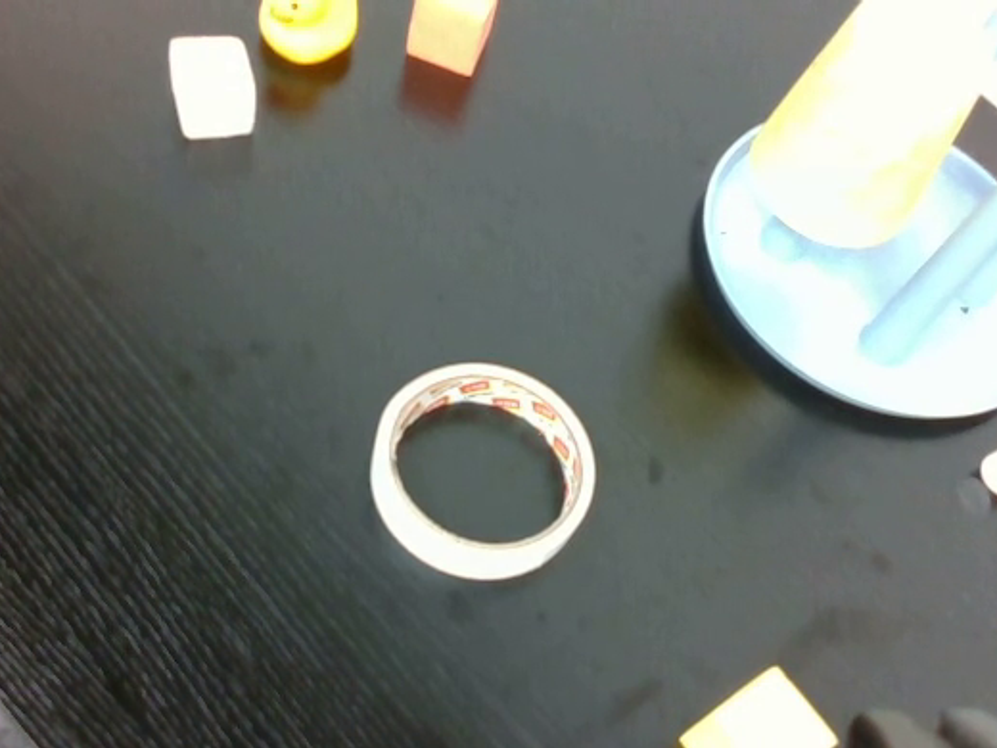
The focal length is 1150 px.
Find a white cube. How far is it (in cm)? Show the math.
Pixel: (211, 71)
Edge pixels: (173, 89), (253, 83)
Apparent span = √((253 − 173)² + (89 − 83)²) = 80 px
Actual span ≈ 3.7 cm
Depth = focal length × actual span / apparent span = 1150 × 3.7 / 80 = 53.2 cm
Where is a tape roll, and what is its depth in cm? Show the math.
Pixel: (489, 384)
Edge pixels: (375, 448), (590, 496)
Apparent span = √((590 − 375)² + (496 − 448)²) = 220 px
Actual span ≈ 9.1 cm
Depth = focal length × actual span / apparent span = 1150 × 9.1 / 220 = 47.6 cm
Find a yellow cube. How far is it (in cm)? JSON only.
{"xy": [765, 737], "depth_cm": 42.5}
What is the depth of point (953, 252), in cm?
51.9
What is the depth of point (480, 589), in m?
0.464
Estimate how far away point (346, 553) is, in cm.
46.0
